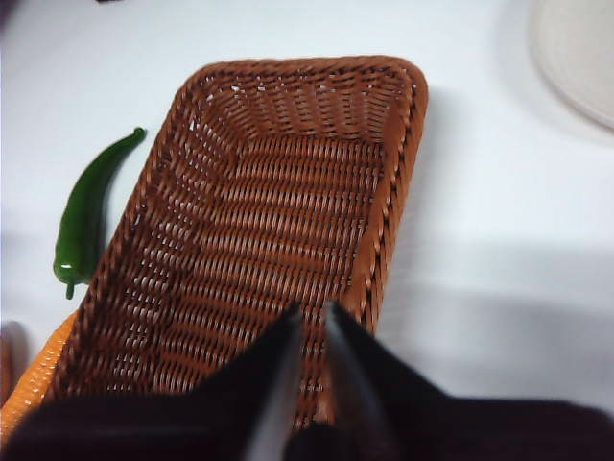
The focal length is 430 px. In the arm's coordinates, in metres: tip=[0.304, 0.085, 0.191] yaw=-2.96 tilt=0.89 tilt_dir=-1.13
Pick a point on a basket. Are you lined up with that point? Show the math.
Basket: pixel (265, 206)
Going straight down, the gripper lands at: (395, 399)
Offset right in the image ~ -0.085 m
Offset up in the image ~ 0.139 m
Image right, in the arm's axes = (cos(yaw), sin(yaw)) = (cos(-2.96), sin(-2.96)) = (-0.984, -0.181)
Image up, in the arm's axes = (-sin(yaw), cos(yaw)) = (0.181, -0.984)
Move = offset right * image right + offset up * image up = -0.085 * (-0.984, -0.181) + 0.139 * (0.181, -0.984) = (0.109, -0.121) m
Goal = tip + move = (0.304, 0.085) + (0.109, -0.121) = (0.413, -0.036) m
Length of the move = sqrt(0.109**2 + (-0.121)**2) = 0.163 m
Lined up (within 0.02 m)? 0.163 >= 0.02, so no
